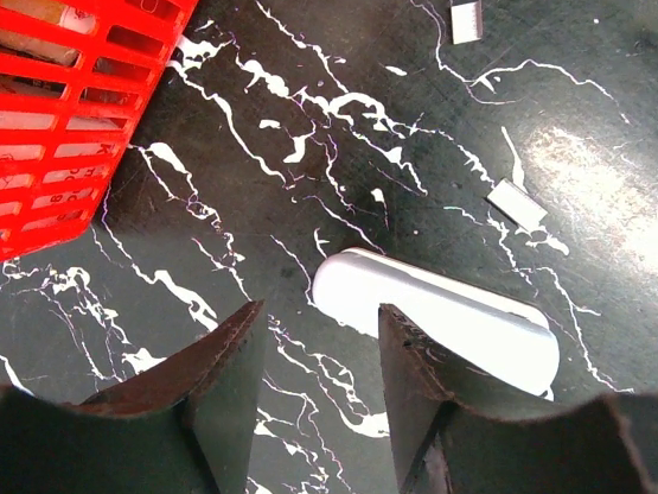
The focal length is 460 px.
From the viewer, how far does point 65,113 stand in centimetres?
19.6

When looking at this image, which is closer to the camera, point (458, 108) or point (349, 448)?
point (458, 108)

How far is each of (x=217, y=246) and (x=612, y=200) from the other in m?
0.197

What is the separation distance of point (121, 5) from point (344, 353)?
0.190m

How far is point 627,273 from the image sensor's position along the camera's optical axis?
0.205 metres

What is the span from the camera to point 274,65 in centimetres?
23.7

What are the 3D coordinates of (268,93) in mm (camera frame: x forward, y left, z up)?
(240, 31, 79)

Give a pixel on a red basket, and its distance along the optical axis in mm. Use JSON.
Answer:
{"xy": [17, 201], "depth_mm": 203}

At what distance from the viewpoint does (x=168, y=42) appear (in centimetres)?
22.9

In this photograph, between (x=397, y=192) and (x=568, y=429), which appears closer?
(x=568, y=429)

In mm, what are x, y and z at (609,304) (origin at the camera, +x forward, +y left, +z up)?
(209, -128, -26)

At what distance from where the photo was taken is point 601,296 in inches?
8.25

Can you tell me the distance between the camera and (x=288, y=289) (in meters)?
0.251

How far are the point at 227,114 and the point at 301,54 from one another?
0.051 metres

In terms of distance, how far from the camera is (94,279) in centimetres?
28.5

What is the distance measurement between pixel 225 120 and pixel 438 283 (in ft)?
0.458

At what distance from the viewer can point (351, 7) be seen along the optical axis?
0.223 m
